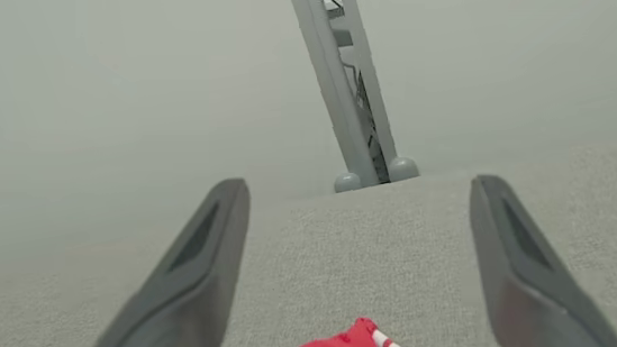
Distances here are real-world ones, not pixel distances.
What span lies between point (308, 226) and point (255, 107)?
23.8cm

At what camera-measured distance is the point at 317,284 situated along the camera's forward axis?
333 mm

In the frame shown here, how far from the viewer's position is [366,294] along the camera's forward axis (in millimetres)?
311

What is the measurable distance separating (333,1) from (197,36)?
147 millimetres

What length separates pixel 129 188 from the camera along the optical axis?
0.692 meters

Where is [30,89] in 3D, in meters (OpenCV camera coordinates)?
(-0.312, -0.096, 0.635)

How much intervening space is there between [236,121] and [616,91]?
0.409 m

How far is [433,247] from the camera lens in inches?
13.01

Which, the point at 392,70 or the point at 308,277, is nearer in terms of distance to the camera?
the point at 308,277

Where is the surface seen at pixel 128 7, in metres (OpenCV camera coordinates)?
(-0.185, -0.170, 0.563)

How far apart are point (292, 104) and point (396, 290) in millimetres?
329

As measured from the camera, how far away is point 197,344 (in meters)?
0.084

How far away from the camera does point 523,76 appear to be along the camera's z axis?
1.813 ft

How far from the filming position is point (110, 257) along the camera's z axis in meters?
0.458

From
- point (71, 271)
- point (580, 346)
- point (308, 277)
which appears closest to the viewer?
point (580, 346)

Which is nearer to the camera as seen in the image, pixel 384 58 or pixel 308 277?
pixel 308 277

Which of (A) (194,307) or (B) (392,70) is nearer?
(A) (194,307)

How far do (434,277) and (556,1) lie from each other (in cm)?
34.7

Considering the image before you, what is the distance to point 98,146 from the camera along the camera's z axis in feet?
2.180

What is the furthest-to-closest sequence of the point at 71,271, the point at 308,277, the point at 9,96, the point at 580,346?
the point at 9,96 > the point at 71,271 > the point at 308,277 > the point at 580,346

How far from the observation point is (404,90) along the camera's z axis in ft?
1.887

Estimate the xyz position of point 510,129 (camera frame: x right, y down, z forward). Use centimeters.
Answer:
(21.9, -4.7, 58.7)

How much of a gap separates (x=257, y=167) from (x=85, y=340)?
0.317 m
